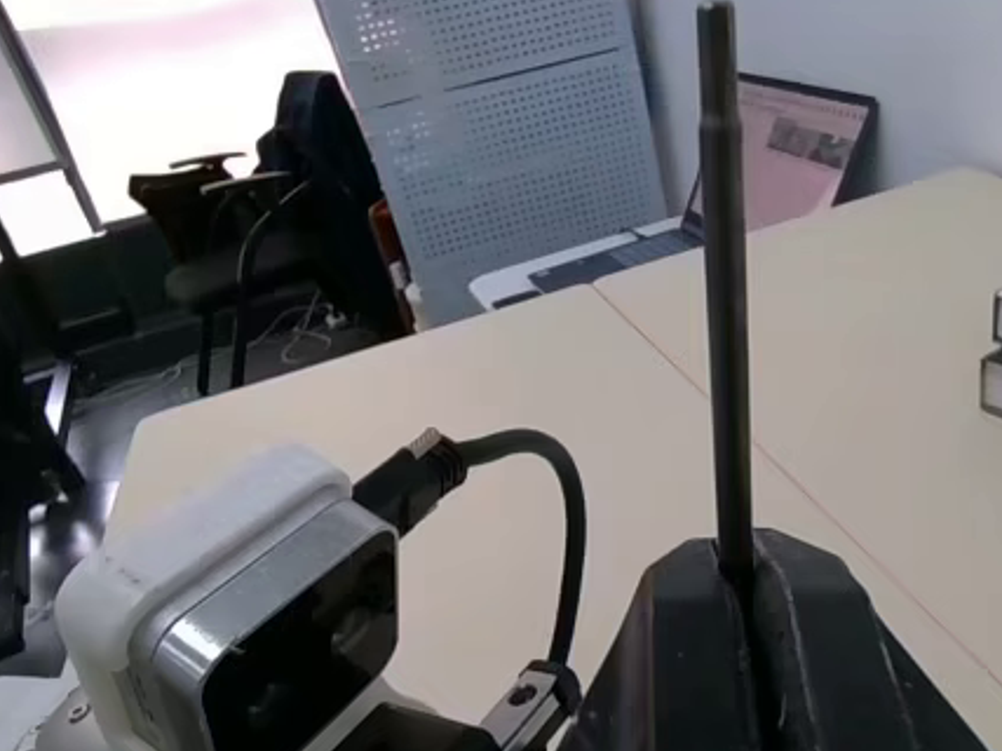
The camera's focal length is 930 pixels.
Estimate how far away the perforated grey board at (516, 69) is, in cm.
140.6
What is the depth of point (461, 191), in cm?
145.5
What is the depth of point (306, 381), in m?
0.74
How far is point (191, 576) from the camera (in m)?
0.14
